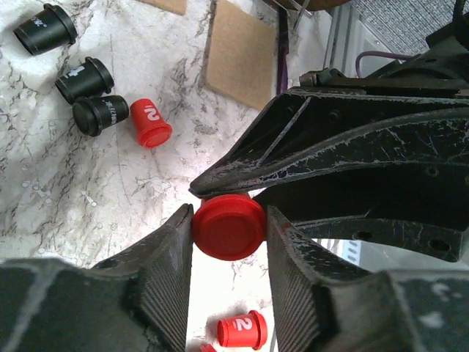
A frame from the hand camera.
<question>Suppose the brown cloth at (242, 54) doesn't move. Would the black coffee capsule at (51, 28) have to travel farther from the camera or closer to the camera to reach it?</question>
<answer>farther</answer>
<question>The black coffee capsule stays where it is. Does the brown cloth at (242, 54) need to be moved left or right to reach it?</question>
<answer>left</answer>
